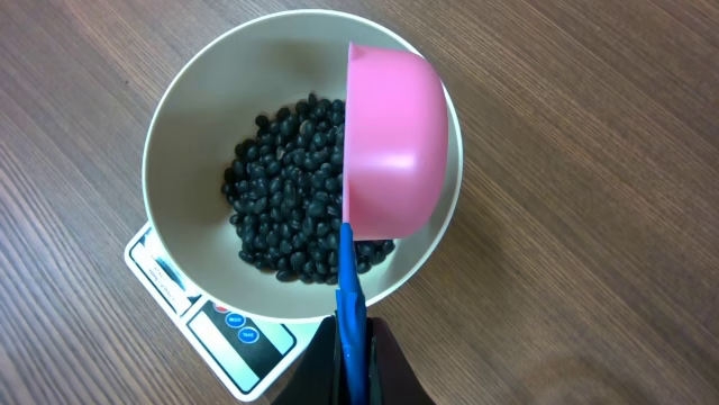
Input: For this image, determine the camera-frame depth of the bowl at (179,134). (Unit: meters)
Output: 0.211 meters
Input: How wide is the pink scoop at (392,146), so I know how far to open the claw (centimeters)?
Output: 3.7 centimeters
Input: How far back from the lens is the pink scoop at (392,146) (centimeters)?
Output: 12.4 centimeters
